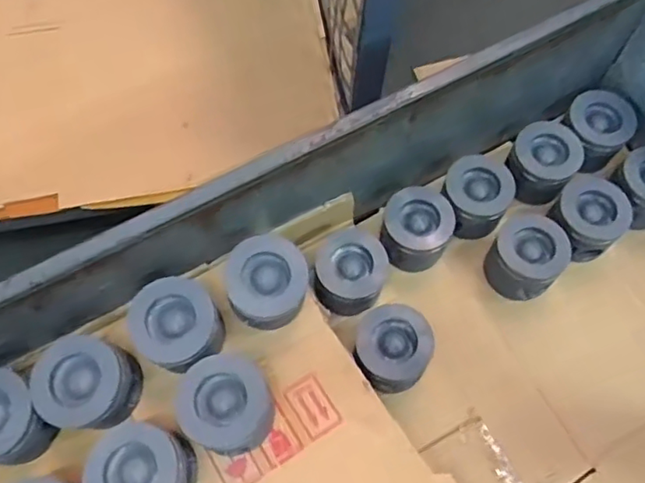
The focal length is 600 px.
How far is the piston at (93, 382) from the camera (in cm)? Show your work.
Edges: (28, 381), (142, 381)
Real size ≈ 11.7 cm
Apparent size = 142 − 28 = 114 px
Distance = focal length × real size / apparent size = 600 × 11.7 / 114 = 61.6 cm
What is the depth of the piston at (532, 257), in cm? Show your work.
Edges: (553, 220), (499, 294)
Real size ≈ 11.7 cm
Apparent size = √((553 − 499)² + (294 − 220)²) = 92 px
Distance = focal length × real size / apparent size = 600 × 11.7 / 92 = 76.3 cm
